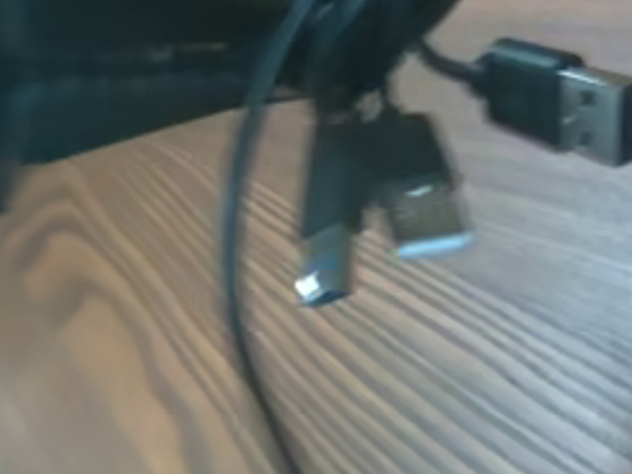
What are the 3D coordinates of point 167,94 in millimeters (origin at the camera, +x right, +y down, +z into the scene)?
(-29, -28, 163)

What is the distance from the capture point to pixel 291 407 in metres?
0.350

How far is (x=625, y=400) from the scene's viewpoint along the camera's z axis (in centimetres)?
25.6

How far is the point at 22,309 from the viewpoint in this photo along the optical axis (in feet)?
2.023

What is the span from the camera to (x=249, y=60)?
163mm

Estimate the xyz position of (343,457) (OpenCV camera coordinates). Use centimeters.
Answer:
(1.0, 8.3, 31.6)

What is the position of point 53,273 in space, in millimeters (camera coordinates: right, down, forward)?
(-197, 27, 610)

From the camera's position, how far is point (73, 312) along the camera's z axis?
1.807 ft

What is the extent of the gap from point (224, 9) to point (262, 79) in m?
0.015

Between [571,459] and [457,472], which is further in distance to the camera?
[457,472]

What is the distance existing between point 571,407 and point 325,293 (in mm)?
144

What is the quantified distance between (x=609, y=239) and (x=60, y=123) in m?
0.199

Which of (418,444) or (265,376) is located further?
(265,376)

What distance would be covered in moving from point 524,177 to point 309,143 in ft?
0.637

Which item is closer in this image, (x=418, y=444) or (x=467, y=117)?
(x=418, y=444)

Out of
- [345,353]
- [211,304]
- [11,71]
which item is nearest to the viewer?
[11,71]

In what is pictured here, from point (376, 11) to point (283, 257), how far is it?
11.22 inches

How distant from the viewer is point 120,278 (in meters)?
0.528

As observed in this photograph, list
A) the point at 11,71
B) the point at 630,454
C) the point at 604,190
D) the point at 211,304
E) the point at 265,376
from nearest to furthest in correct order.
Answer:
the point at 11,71, the point at 630,454, the point at 604,190, the point at 265,376, the point at 211,304

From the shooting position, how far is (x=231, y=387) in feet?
1.266

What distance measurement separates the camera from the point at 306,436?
0.335 meters

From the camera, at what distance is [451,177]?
5.60 inches

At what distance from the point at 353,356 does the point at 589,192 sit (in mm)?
108
